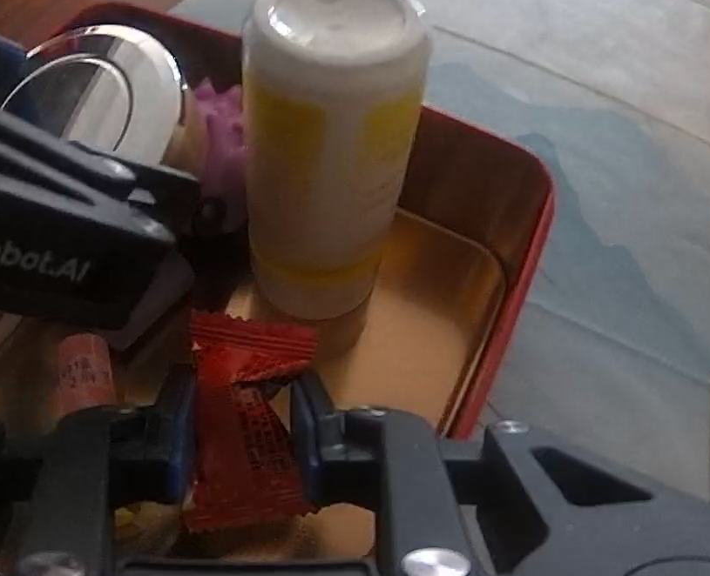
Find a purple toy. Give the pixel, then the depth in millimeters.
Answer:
(222, 127), 201 millimeters

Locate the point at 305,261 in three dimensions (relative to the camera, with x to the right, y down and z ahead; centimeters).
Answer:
(-1.4, -0.8, 19.0)

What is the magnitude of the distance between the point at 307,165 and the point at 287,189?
0.013m

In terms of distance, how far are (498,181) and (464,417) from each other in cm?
9.0

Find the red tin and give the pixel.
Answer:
(512, 264)

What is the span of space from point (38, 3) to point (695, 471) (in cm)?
176.7

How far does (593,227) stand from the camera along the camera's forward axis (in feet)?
0.880

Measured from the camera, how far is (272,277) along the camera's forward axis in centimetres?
20.6

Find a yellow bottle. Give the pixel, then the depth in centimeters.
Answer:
(331,150), 14.9 centimeters

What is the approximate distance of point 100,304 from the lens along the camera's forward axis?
10.7 centimetres

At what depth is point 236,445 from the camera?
0.130m

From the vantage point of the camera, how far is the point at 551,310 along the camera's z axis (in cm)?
24.4

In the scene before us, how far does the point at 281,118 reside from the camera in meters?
0.146

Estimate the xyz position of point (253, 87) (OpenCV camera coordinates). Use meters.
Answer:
(-0.024, -0.048, 0.148)

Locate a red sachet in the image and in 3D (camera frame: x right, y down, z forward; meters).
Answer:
[244, 419], at (-0.022, 0.027, 0.131)

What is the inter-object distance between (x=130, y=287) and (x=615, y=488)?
3.36 inches

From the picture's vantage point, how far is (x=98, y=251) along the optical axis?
99mm

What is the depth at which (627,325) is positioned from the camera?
244 millimetres

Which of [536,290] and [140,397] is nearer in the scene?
[140,397]

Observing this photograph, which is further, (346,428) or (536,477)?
(346,428)
